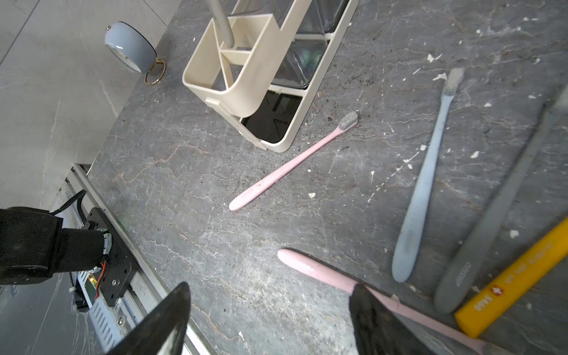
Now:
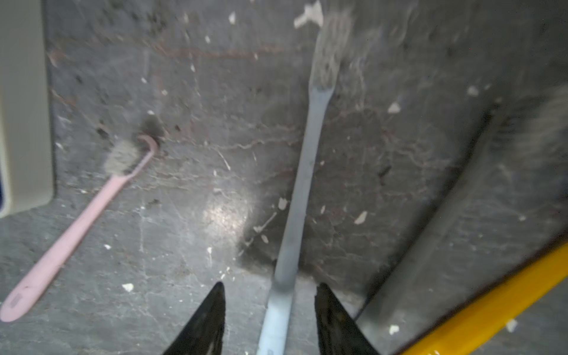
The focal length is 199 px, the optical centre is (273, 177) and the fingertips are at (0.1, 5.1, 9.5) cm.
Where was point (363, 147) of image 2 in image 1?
[472, 120]
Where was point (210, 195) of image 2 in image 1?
[379, 143]
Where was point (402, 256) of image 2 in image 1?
[508, 176]
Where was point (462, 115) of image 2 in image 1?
[529, 106]
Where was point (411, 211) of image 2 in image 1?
[509, 150]
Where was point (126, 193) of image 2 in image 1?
[331, 143]
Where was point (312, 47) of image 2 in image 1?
[442, 85]
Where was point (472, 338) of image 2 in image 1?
out of view
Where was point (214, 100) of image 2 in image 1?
[390, 105]
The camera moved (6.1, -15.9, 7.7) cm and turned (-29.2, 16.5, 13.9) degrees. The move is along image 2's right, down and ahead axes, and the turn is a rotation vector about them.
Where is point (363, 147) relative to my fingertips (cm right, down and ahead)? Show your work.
In image 1: (472, 120)
Lens distortion: small
Without the rotation = (472, 120) rotated by (29.2, -16.5, -13.9) degrees = (397, -41)
Disparity in y = -41 - 147 = -188 px
Pixels from centre = -41 - 177 = -218 px
Depth = (focal length · move down - pixels from centre · move ahead) / disparity = (199 · (-15.9) - (-218) · 7.7) / (-188) = (-3164.1 - (-1678.6)) / (-188) = -1485.5 / (-188) = 7.9 cm
Right of the camera = (x - centre x) · depth / focal length = (363 - 273) · 7.9 / 199 = 3.6 cm
Down from the camera = (y - centre y) · depth / focal length = (147 - 177) · 7.9 / 199 = -1.2 cm
Offset = (right, down, depth) - fingertips = (3.6, -1.2, 7.9) - (0.1, 5.1, 9.5) = (3.5, -6.3, -1.6) cm
Is that point where the fingertips would close? no
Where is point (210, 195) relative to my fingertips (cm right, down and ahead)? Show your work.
In image 1: (379, 143)
Lens distortion: small
Without the rotation = (379, 143) rotated by (29.2, -16.5, -13.9) degrees = (306, 4)
Disparity in y = 4 - 195 = -191 px
Pixels from centre = 4 - 177 = -173 px
Depth = (focal length · move down - pixels from centre · move ahead) / disparity = (199 · (-15.9) - (-173) · 7.7) / (-191) = (-3164.1 - (-1332.1)) / (-191) = -1832 / (-191) = 9.6 cm
Right of the camera = (x - centre x) · depth / focal length = (210 - 273) · 9.6 / 199 = -3.0 cm
Down from the camera = (y - centre y) · depth / focal length = (195 - 177) · 9.6 / 199 = 0.9 cm
Offset = (right, down, depth) - fingertips = (-3.0, 0.9, 9.6) - (0.1, 5.1, 9.5) = (-3.1, -4.2, 0.1) cm
Is that point where the fingertips would close? no
